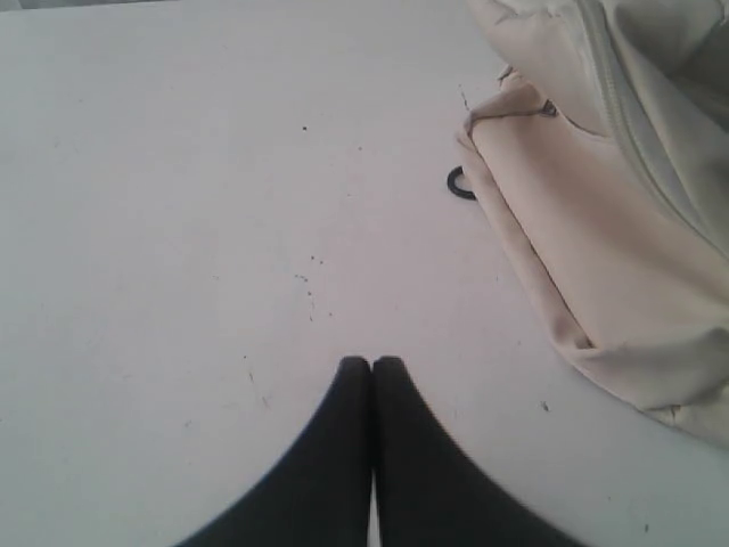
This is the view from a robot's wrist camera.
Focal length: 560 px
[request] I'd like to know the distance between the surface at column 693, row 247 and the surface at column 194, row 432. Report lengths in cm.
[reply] 25.4 cm
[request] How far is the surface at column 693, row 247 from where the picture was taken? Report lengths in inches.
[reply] 10.9 in
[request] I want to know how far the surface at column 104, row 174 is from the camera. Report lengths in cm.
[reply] 41.2 cm
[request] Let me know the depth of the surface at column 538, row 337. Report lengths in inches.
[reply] 11.3 in
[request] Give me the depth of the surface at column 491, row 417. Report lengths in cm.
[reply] 25.6 cm
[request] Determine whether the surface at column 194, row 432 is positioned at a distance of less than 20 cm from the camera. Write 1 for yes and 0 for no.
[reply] 0
